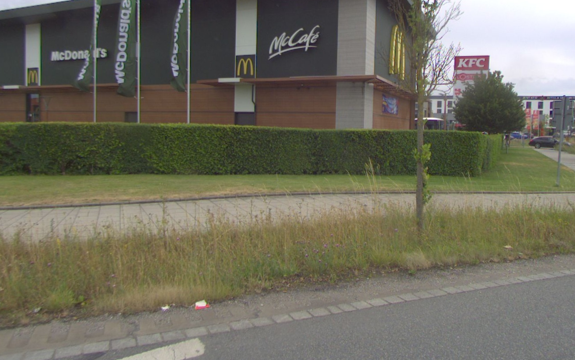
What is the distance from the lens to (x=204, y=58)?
85.3ft

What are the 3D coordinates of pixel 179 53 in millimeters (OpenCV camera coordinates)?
(-5248, -5939, 21342)

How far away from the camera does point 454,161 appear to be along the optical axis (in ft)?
54.7

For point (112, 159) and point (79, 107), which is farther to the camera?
point (79, 107)

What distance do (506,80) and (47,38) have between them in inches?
1386

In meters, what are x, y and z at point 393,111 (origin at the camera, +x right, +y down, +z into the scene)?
(6.65, -4.10, 27.19)

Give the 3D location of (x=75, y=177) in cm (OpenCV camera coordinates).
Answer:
(-595, -7, 1258)

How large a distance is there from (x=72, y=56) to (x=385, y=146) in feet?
81.0

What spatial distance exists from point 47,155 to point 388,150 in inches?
441

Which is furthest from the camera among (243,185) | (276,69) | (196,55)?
(196,55)

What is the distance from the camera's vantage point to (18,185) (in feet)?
36.0

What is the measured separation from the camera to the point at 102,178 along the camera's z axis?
12.4 m

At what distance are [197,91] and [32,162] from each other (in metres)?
14.0

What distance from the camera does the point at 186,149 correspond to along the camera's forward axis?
46.9ft

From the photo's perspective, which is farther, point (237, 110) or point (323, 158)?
point (237, 110)

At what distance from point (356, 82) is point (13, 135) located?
14.9m

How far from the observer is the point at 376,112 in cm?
2375

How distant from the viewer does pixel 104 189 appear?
10201mm

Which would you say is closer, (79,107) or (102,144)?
(102,144)

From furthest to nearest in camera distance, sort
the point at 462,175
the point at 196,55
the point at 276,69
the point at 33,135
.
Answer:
the point at 196,55, the point at 276,69, the point at 462,175, the point at 33,135

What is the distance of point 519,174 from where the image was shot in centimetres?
1797

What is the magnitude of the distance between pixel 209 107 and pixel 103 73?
9150 millimetres

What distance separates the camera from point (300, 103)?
23429 mm
